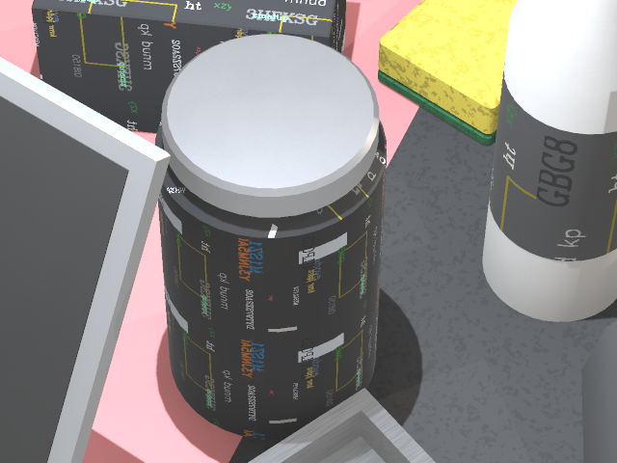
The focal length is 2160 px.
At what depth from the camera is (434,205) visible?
0.912 m

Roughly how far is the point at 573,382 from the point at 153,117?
0.215 metres

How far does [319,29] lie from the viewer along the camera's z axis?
87.8cm

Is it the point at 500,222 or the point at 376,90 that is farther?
the point at 376,90

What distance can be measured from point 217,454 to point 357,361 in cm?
6.7

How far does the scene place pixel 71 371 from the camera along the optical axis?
742 mm

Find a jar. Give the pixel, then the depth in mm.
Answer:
(271, 231), 734 mm

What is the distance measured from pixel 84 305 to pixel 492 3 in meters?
0.297

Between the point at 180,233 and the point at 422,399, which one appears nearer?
the point at 180,233

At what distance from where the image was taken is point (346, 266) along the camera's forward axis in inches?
30.05

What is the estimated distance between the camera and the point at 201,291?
771mm

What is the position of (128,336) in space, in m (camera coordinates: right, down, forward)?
(-0.072, 0.042, 0.870)

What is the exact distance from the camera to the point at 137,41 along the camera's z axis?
0.893 m

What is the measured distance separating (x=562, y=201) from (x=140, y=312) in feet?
0.593

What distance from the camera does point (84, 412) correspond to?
744 mm

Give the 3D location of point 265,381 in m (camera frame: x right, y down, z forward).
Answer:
(-0.016, 0.056, 0.801)

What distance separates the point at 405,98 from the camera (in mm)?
951

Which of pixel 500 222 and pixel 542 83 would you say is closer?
pixel 542 83
